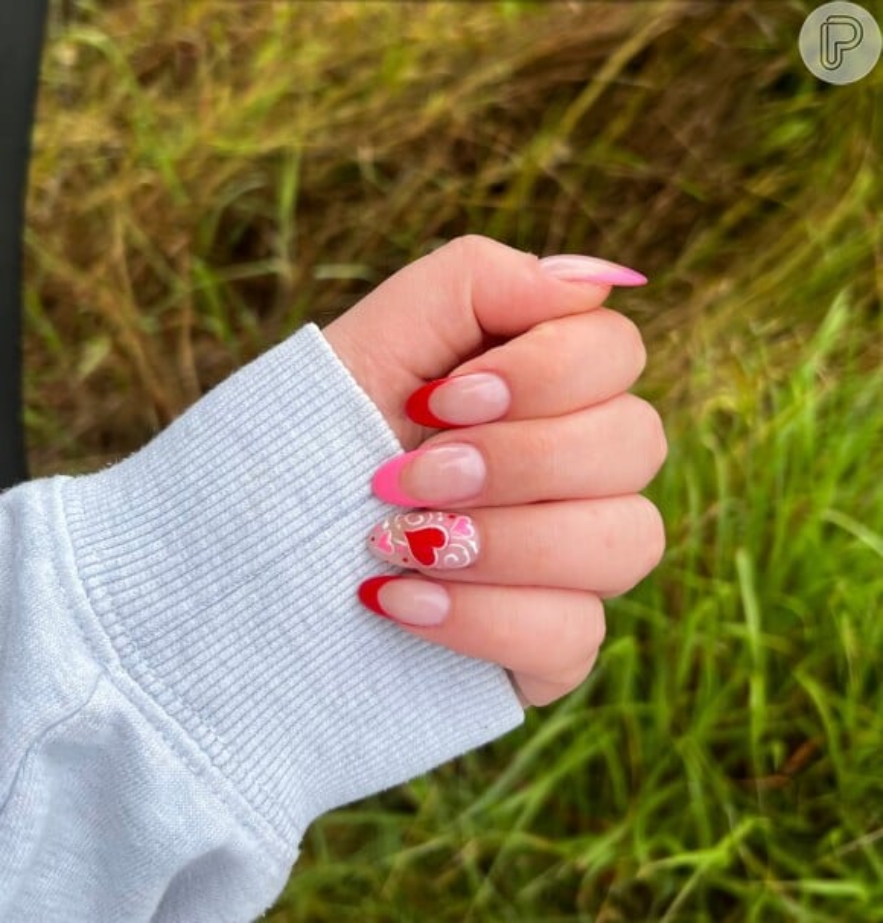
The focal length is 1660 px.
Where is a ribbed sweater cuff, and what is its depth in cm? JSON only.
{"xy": [271, 594], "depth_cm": 30.6}
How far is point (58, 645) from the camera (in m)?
0.295
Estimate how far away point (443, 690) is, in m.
0.322
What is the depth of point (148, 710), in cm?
30.1
